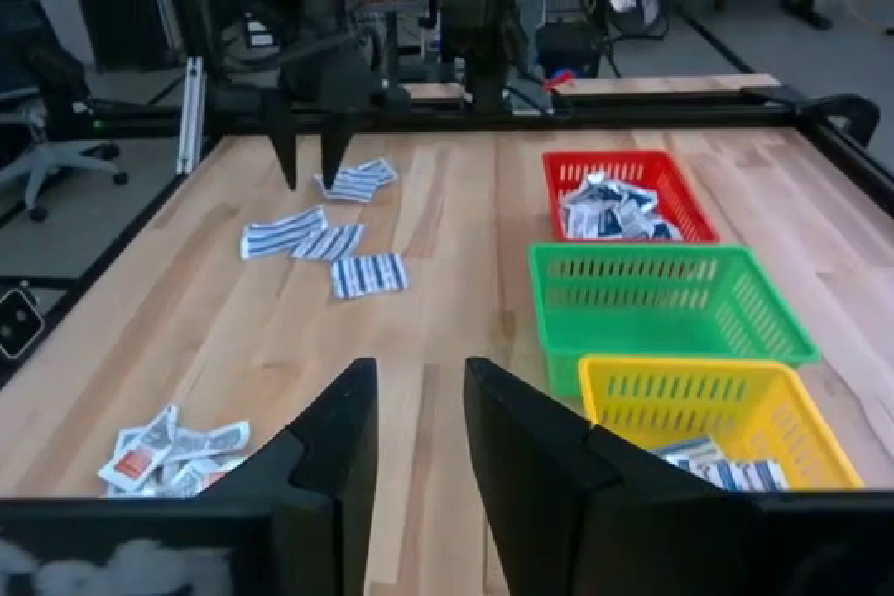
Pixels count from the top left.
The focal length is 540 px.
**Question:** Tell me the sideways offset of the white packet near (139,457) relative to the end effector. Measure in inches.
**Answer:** That's 6.5 in to the left.

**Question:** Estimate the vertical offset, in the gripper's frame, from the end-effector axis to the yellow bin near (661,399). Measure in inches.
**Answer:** It's 4.4 in down.

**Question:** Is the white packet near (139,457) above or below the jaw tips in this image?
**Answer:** In the image, the white packet near (139,457) is below the jaw tips.

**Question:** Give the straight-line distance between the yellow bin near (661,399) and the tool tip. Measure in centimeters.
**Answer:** About 25.8 cm.

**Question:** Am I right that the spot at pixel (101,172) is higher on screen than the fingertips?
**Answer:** Yes.

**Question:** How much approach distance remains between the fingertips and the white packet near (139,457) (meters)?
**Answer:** Roughly 0.186 m ahead of the tips.

